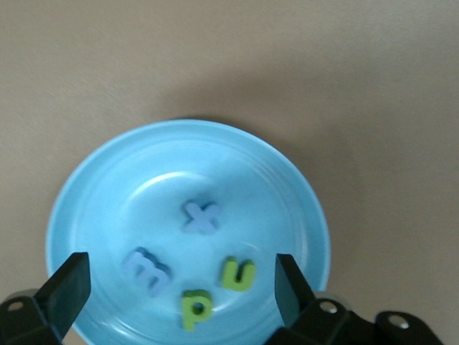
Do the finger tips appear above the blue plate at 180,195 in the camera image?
no
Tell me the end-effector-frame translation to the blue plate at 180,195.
0.006 m left, 0.023 m up, 0.077 m forward
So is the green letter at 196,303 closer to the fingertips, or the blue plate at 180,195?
the blue plate
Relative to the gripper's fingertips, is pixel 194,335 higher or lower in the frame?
lower
